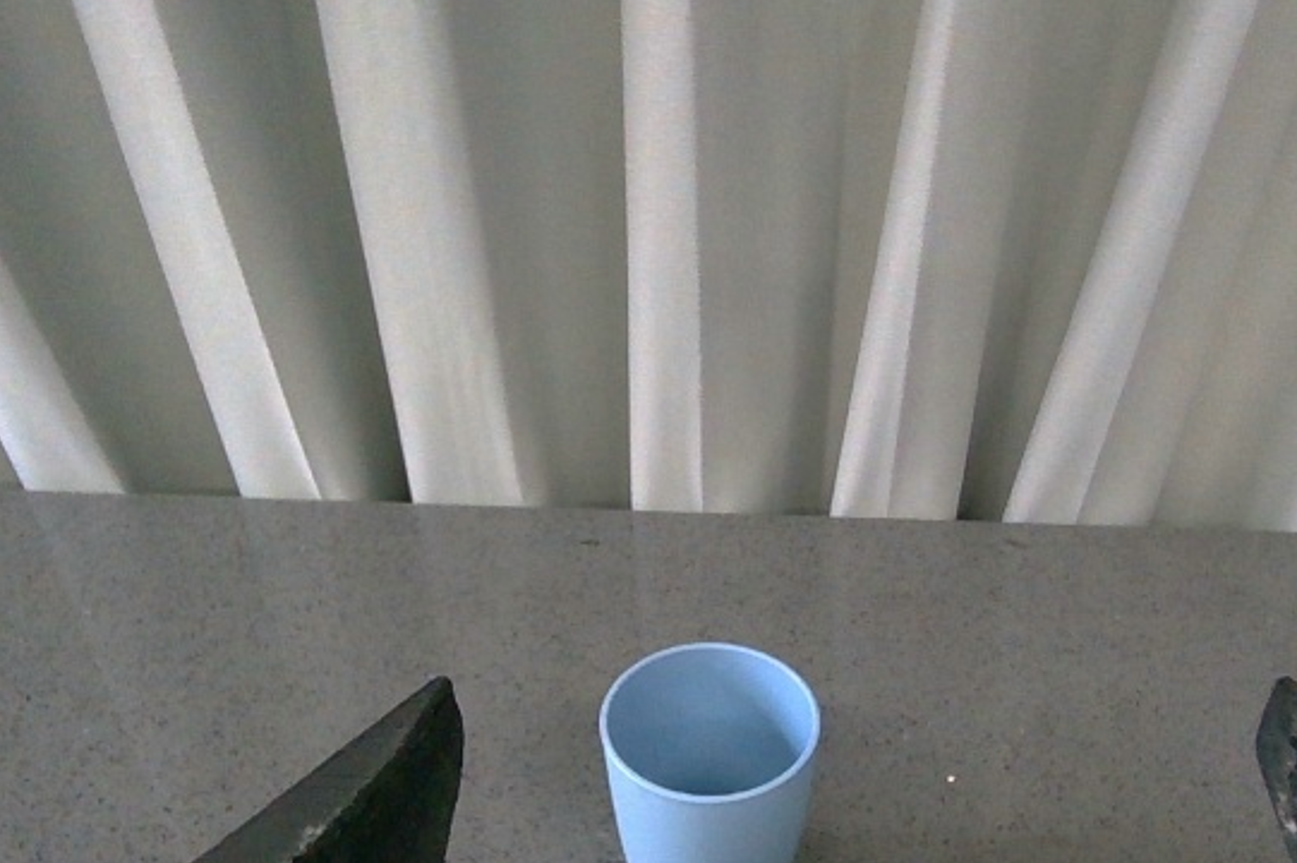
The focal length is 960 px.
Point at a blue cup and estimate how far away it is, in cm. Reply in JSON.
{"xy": [710, 725], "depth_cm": 39.2}
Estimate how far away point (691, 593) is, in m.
0.580
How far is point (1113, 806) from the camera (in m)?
0.442
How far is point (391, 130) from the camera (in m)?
0.510
